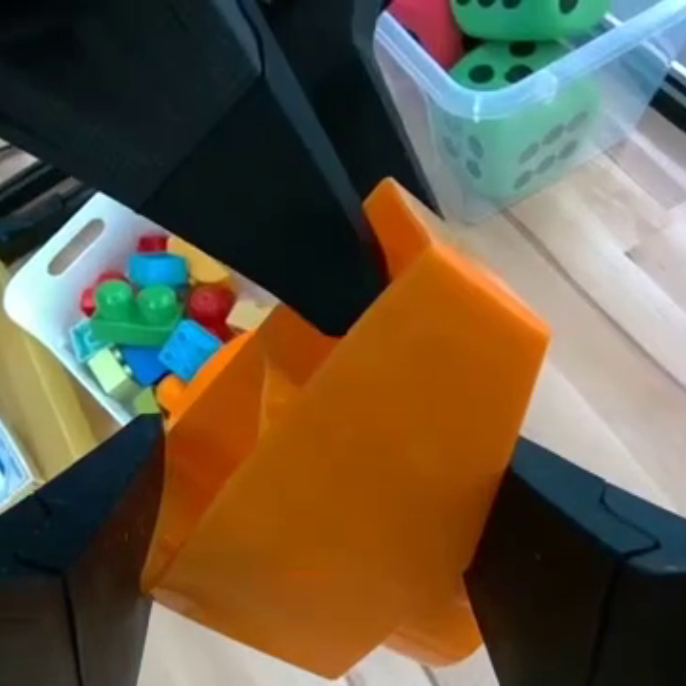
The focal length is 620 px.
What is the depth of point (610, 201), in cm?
44.2
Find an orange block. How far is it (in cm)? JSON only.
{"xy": [338, 460], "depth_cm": 8.1}
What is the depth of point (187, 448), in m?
0.102
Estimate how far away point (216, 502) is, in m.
0.083
